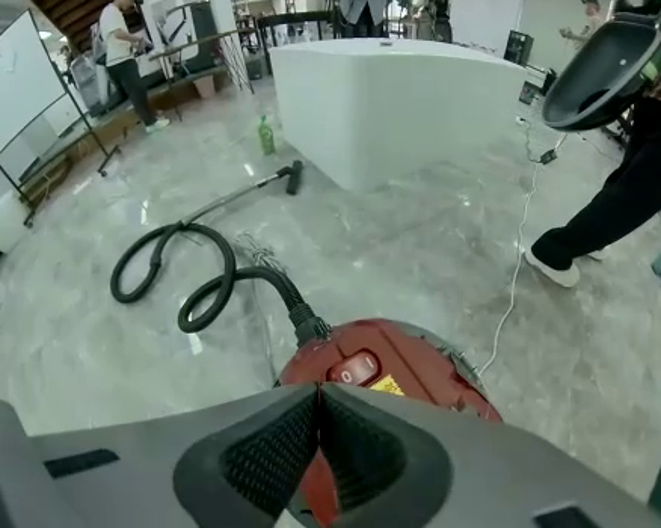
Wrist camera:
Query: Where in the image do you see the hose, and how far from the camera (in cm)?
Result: column 231, row 264, 72.0 cm
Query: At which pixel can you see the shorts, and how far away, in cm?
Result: I don't see any shorts in this image.
